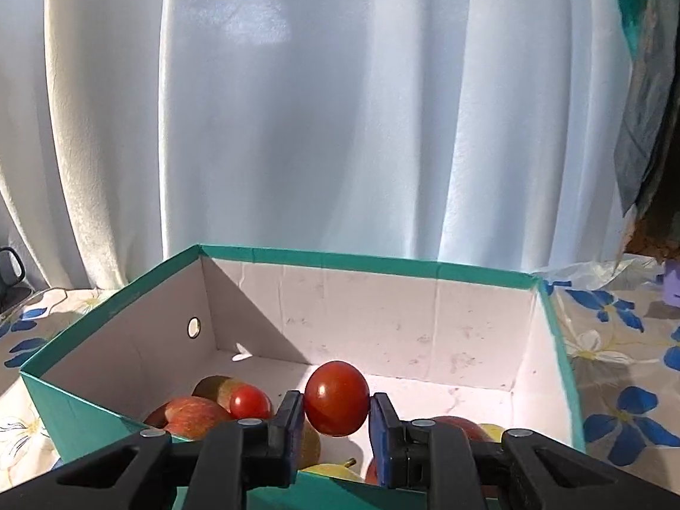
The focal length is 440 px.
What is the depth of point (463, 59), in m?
0.434
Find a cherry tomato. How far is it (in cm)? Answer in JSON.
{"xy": [337, 390], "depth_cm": 13.4}
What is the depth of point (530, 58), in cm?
41.2
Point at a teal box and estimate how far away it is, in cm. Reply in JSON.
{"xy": [456, 340], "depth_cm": 34.0}
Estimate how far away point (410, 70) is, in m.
0.437
